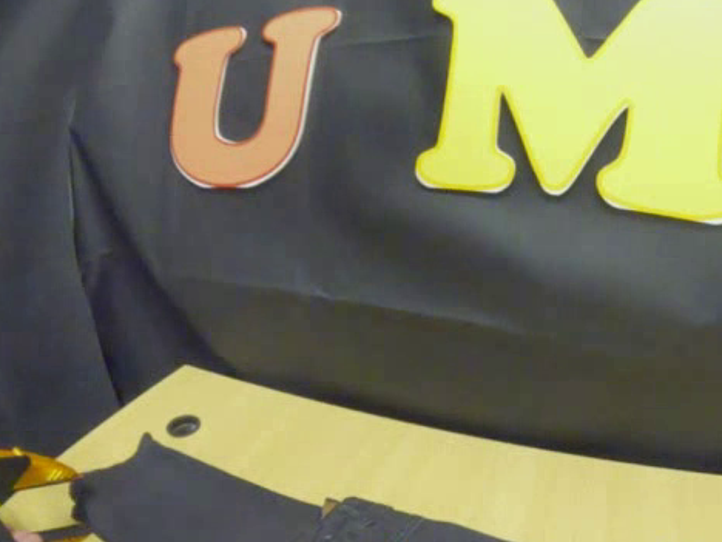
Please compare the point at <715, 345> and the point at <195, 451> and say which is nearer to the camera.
The point at <715, 345>
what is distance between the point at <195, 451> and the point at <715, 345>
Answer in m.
Around 0.694 m
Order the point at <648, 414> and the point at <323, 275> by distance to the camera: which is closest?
The point at <648, 414>
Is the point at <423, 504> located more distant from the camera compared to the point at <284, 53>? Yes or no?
No
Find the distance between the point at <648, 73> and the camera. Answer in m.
Around 0.413 m
